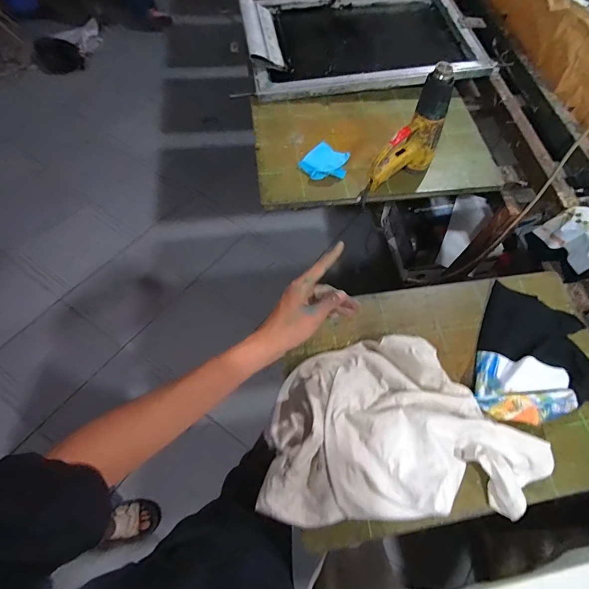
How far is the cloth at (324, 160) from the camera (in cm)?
85.8
